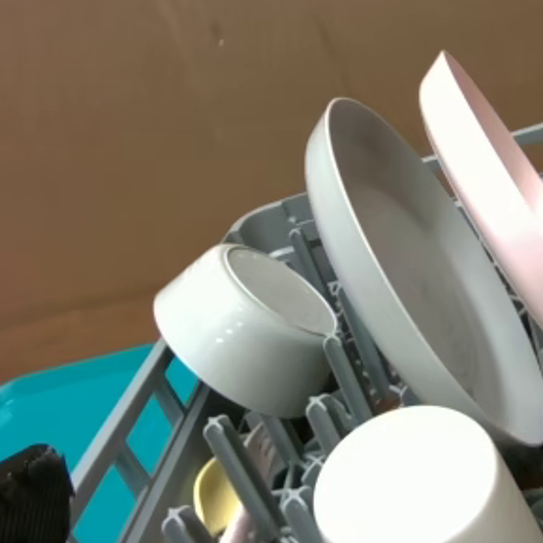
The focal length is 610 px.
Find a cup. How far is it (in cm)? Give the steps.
Position in the image: (414, 495)
Opposite edges: (314, 500), (525, 500)
Size in pixels = 525 − 314 = 211 px
True size ≈ 5.9 cm
Distance = focal length × true size / size in pixels = 610 × 5.9 / 211 = 17.1 cm
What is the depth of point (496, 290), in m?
0.352
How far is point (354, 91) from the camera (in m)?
0.585
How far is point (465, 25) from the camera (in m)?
0.538
